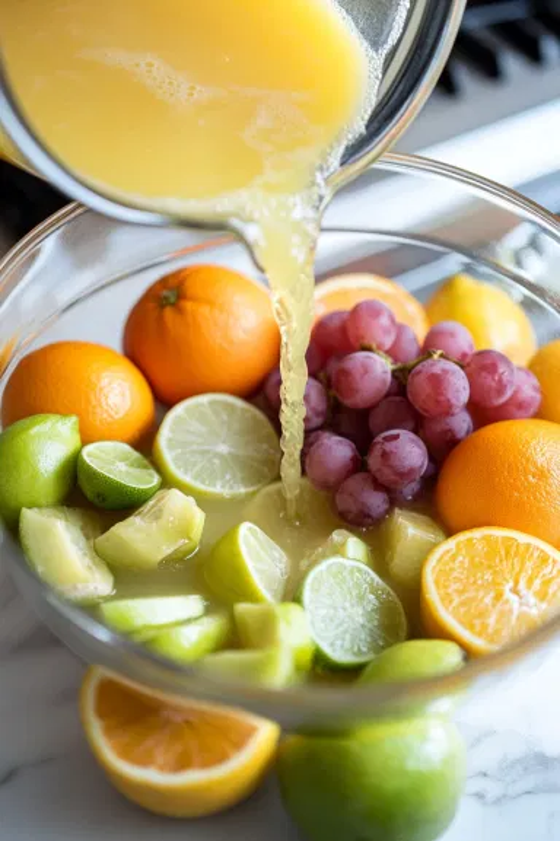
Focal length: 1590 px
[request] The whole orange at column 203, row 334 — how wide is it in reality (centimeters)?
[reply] 7.1cm
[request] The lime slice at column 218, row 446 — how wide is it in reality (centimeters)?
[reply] 5.6cm
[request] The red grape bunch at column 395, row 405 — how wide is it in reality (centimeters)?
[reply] 9.7cm
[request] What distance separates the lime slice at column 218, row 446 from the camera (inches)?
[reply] 28.3in
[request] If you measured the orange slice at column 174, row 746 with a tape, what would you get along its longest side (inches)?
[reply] 2.9in
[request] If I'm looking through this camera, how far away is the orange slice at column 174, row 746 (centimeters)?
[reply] 61.1cm
